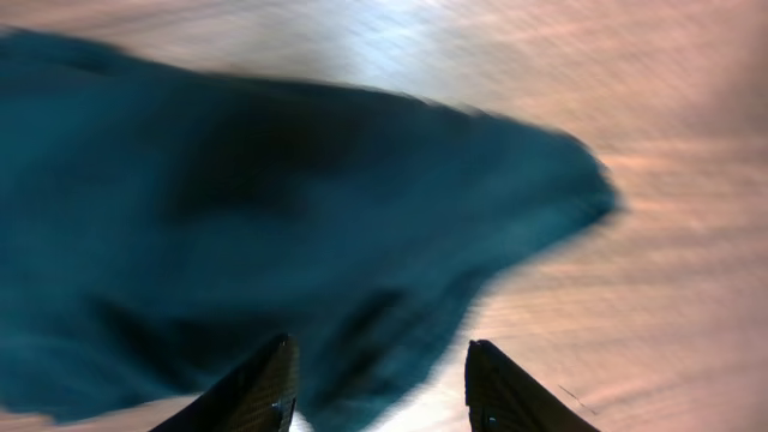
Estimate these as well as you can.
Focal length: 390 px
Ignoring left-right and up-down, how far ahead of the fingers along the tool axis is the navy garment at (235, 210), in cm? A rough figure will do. About 10 centimeters
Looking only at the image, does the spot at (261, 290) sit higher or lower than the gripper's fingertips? Higher
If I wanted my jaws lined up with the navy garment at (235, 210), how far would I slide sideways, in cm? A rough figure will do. Left by 7 centimeters
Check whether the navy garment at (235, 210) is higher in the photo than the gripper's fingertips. Yes
